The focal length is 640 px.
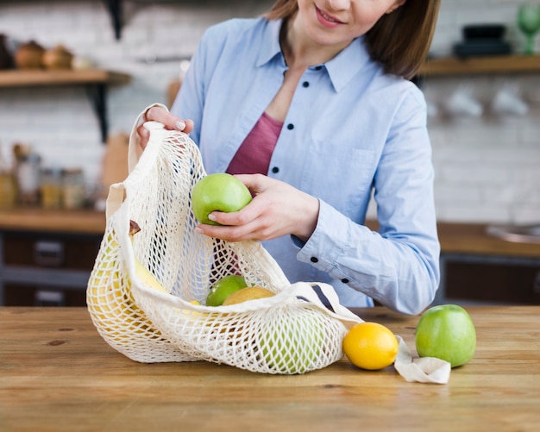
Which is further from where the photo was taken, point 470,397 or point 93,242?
point 93,242

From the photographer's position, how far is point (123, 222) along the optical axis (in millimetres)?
850

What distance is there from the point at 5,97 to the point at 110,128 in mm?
703

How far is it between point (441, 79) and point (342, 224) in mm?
2099

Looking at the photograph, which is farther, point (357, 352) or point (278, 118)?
point (278, 118)

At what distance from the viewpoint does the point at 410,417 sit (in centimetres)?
78

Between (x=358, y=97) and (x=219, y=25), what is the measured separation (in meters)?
0.44

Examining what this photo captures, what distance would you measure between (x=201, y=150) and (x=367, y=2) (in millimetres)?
531

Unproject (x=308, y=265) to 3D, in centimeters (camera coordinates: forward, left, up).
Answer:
(146, -9, -11)

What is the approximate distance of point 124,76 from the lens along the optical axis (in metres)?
3.41

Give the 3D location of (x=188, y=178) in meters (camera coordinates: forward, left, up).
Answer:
(1.14, 0.15, 0.07)

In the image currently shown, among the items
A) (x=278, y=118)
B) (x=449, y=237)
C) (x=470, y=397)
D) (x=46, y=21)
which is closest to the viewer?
(x=470, y=397)

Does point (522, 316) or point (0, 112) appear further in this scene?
point (0, 112)

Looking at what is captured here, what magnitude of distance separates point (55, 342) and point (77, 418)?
0.33 metres

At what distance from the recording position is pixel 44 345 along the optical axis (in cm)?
106

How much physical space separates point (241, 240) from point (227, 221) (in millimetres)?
66

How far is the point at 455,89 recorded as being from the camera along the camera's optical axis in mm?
3039

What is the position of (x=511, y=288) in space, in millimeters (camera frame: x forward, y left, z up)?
(2416, -910, -273)

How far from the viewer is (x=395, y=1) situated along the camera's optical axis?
1404mm

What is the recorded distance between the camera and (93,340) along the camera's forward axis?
3.58 feet

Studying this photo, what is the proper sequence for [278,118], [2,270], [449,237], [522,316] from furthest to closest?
[2,270], [449,237], [278,118], [522,316]

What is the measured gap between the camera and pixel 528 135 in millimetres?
2959

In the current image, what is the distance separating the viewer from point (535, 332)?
1.16m
